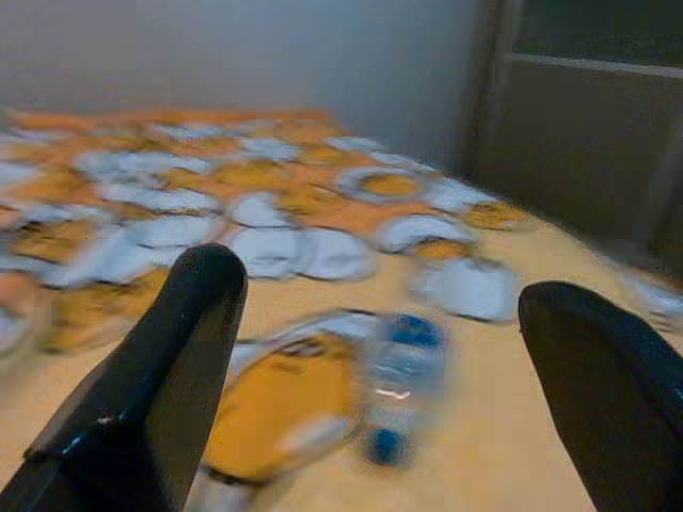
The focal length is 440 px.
1. how much farther is the bottle seen at (396,373) compared to pixel (114,357)
Give it in cm. Tell me briefly.
The bottle seen at (396,373) sits deeper in the scene than pixel (114,357), by 27.1 cm.
2. So how far is the bottle seen at (396,373) from pixel (462,489), in cm? Tell me briefly.
The straight-line distance between the bottle seen at (396,373) and pixel (462,489) is 8.9 cm.
3. I want to know how far pixel (152,169) is from the camera. Give it in cm. Tell me briefly.
The z-distance from the camera to pixel (152,169) is 81.2 cm.
4. Please tell me the depth of pixel (462,489) as seen from the camera. Give it in cm. Tell me briefly.
The distance from the camera to pixel (462,489) is 28.8 cm.
